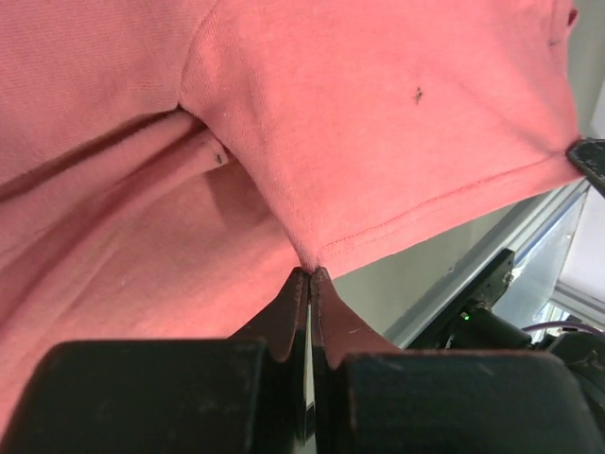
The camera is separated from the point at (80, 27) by 9.0 centimeters.
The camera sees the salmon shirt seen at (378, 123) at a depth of 16.3 centimeters.
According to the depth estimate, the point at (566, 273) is 60.9 centimeters from the camera.
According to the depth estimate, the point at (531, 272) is 50.1 centimeters from the camera.
